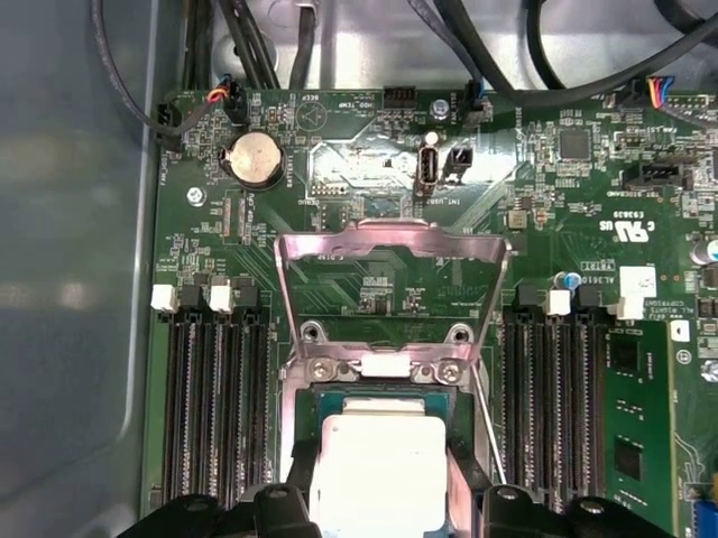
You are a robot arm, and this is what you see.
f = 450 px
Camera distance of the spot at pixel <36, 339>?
11.7 centimetres or so.
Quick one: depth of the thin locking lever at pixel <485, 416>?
About 16.0 centimetres.
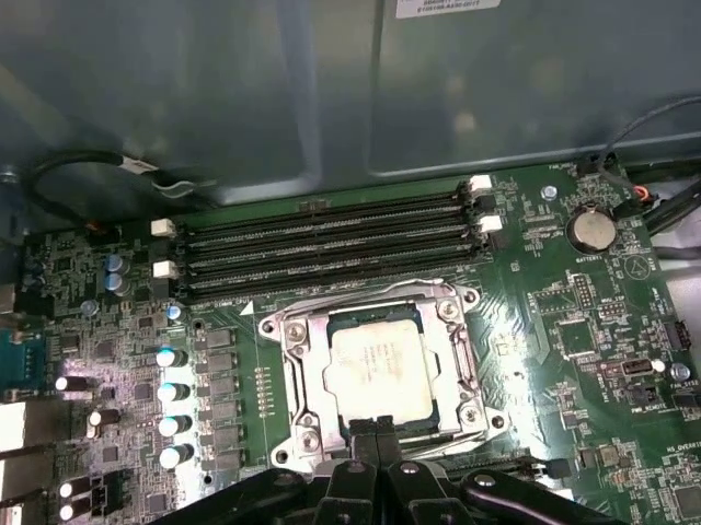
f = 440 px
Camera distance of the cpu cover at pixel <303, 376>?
18.9 centimetres or so.
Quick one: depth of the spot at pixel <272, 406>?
About 19.0 centimetres.
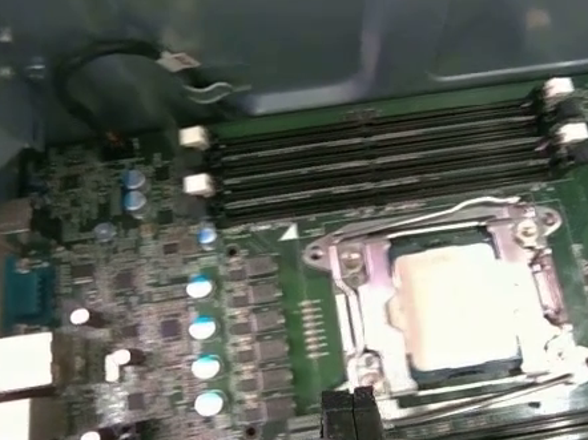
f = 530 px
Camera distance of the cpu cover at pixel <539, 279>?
19.4 centimetres or so.
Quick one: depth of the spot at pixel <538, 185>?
About 21.0 centimetres.
